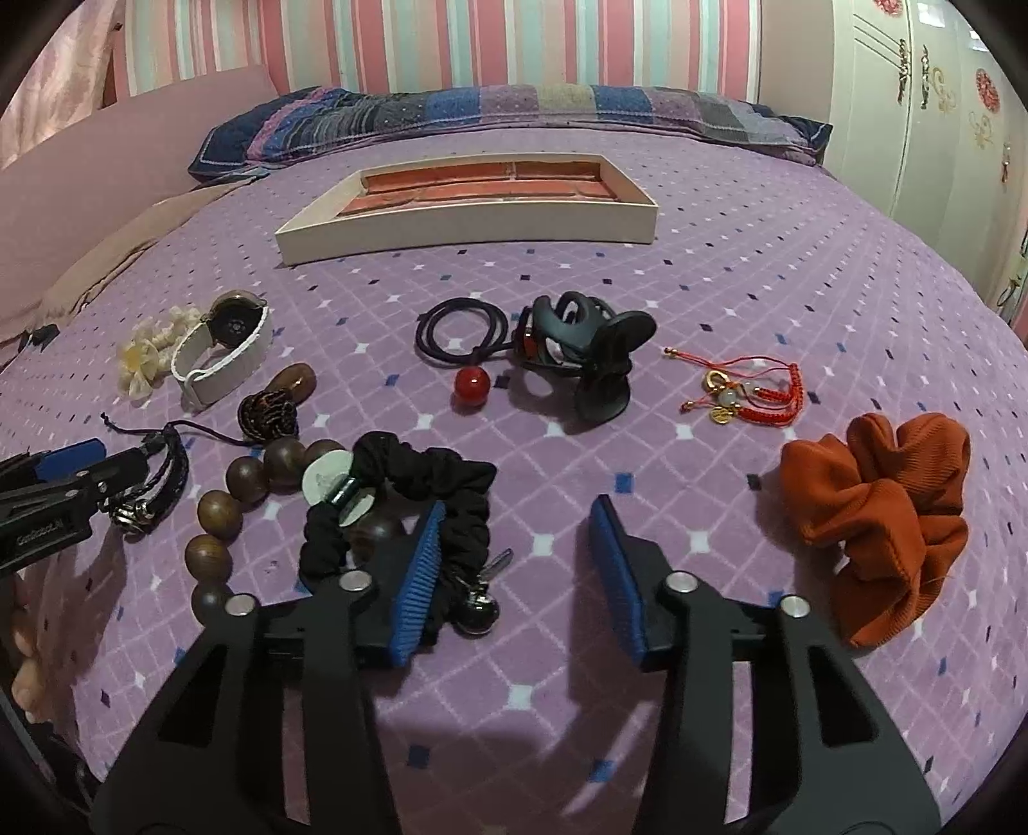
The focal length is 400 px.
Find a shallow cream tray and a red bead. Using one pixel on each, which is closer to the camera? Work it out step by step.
Shallow cream tray: at (475, 221), depth ~ 28.7 cm
Red bead: at (472, 385), depth ~ 15.9 cm
Comparison: 15.9 < 28.7
Closer to the camera: red bead
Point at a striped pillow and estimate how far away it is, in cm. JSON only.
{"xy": [514, 115], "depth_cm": 88.8}
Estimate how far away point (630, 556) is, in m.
0.086
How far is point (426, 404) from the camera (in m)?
0.169
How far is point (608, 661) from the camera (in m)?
0.096
